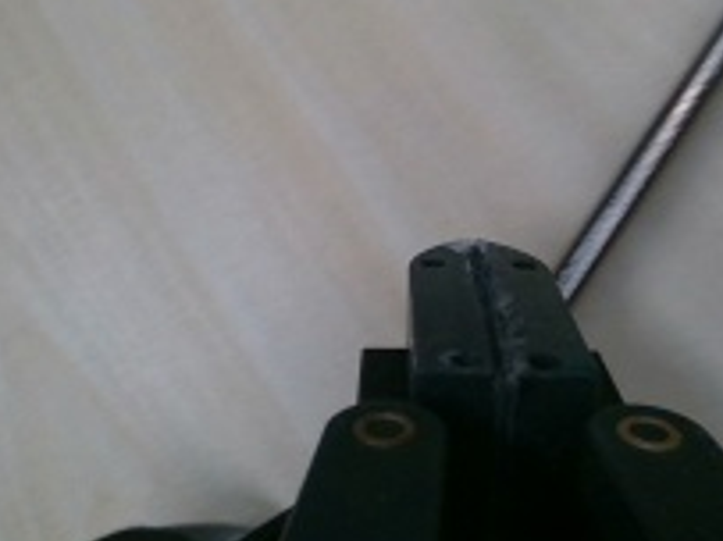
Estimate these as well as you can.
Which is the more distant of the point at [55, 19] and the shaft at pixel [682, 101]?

I'd go with the point at [55, 19].

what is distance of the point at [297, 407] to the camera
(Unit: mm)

I'd estimate 138 mm.

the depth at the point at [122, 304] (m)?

I'd say 0.150 m.

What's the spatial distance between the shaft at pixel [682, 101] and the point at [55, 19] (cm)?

The distance is about 12.9 cm.

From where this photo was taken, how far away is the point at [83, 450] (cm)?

Looks like 14.6 cm.

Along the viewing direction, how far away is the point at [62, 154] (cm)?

Maybe 16.0 cm.

